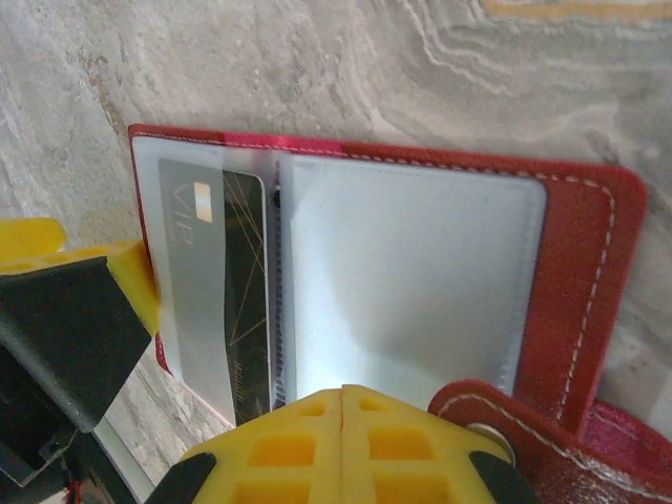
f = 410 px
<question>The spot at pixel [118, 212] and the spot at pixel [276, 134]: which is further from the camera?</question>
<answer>spot at pixel [118, 212]</answer>
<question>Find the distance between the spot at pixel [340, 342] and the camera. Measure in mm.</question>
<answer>108</answer>
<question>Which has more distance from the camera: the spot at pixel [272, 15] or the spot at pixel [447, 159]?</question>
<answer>spot at pixel [272, 15]</answer>
